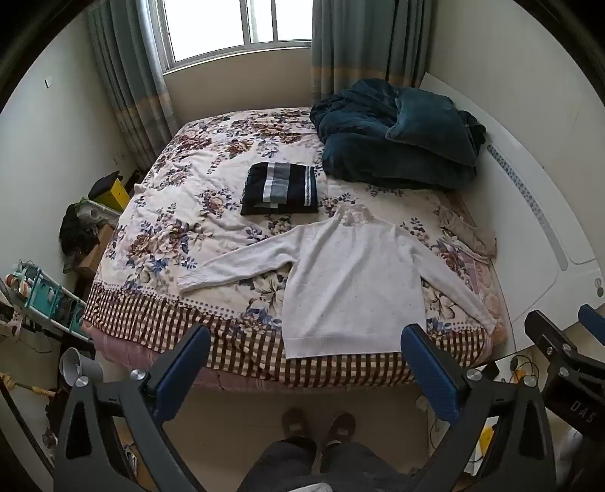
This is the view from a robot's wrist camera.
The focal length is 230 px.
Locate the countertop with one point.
Not in the image.

How far from the camera would you say the folded dark striped garment is?
799 millimetres.

Find a white long-sleeved sweater. Give the pixel, then the depth in millimetres.
column 352, row 288, 654 millimetres

What's the depth to the spot at column 160, row 100?
1525 millimetres.

the spot at column 427, row 224 further than 1000 millimetres from cam
No.

